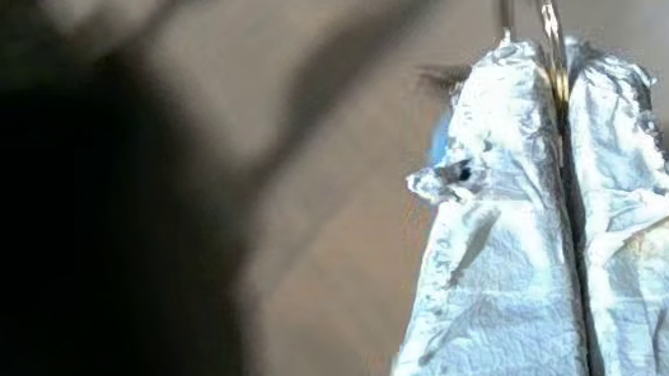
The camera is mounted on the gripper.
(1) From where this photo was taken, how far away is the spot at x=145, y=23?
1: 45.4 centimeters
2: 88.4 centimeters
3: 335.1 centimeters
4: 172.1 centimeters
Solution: 1
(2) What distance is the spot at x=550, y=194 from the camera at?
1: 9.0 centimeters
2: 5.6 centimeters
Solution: 1
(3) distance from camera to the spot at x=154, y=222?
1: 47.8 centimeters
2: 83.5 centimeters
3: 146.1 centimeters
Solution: 1
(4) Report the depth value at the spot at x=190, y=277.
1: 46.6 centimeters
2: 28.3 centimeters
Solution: 1
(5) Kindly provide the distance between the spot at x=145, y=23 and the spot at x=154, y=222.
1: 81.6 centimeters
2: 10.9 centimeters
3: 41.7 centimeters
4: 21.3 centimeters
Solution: 2
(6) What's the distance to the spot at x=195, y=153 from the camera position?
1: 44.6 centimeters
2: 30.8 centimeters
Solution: 1
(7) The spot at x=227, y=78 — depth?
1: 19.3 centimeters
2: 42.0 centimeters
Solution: 2
